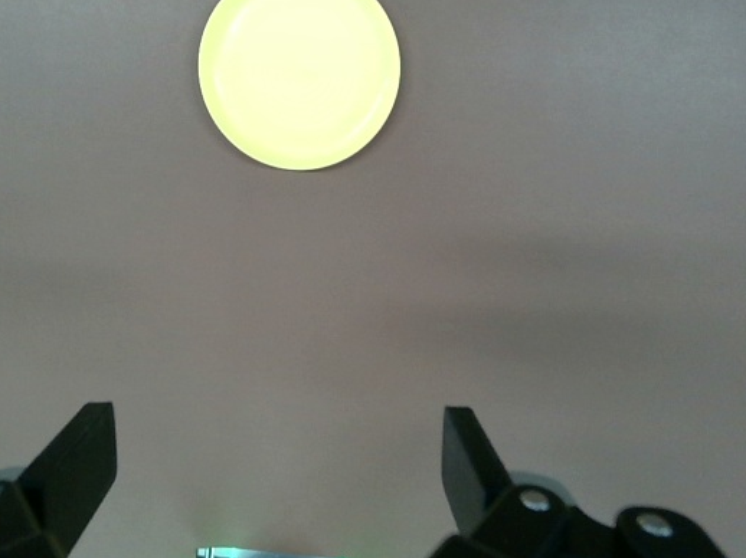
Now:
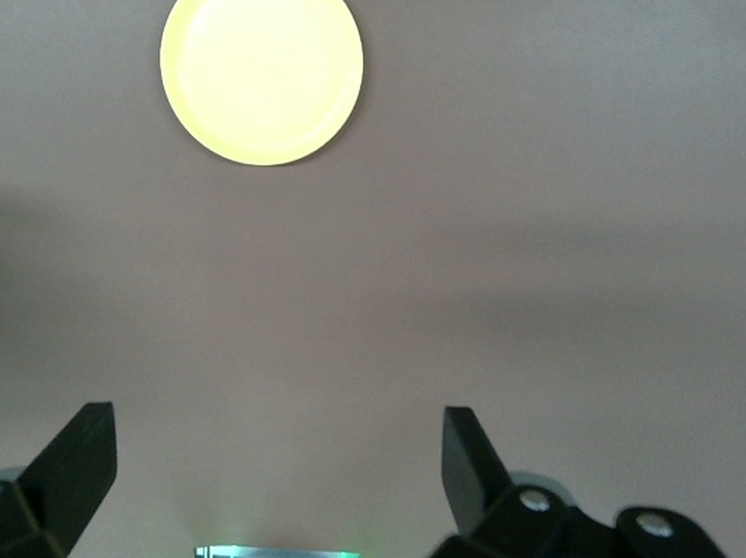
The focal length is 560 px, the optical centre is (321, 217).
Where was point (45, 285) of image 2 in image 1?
[64, 277]
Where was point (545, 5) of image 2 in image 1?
[581, 28]
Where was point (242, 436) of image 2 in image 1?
[252, 439]
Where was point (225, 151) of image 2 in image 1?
[256, 154]
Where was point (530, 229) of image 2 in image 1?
[553, 248]
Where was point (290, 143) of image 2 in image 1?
[321, 149]
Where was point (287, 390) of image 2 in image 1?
[300, 395]
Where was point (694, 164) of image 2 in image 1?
[718, 193]
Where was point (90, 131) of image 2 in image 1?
[121, 125]
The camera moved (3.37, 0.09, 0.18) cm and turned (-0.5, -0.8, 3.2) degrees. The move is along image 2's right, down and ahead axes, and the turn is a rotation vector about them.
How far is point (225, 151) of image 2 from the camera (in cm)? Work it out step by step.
Match in image 1: (256, 154)
Lens distortion: small
With the camera's turn undone = (256, 154) rotated by (0.5, 0.8, -3.2) degrees = (260, 153)
Shift in x = 260 − 225 = 35 px
Pixels from centre = 260 − 321 = -61 px
Depth = (focal length × move right − pixels from centre × move ahead) / shift = (560 × 3.37 − (-61) × 0.18) / 35 = (1887.2 − (-10.98)) / 35 = 1898.18 / 35 = 54.2 cm
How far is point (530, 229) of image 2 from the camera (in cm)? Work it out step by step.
Match in image 1: (553, 248)
Lens distortion: small
With the camera's turn undone = (553, 248) rotated by (0.5, 0.8, -3.2) degrees = (563, 230)
Shift in x = 563 − 530 = 33 px
Pixels from centre = 563 − 321 = 242 px
Depth = (focal length × move right − pixels from centre × move ahead) / shift = (560 × 3.37 − 242 × 0.18) / 33 = (1887.2 − 43.56) / 33 = 1843.64 / 33 = 55.9 cm
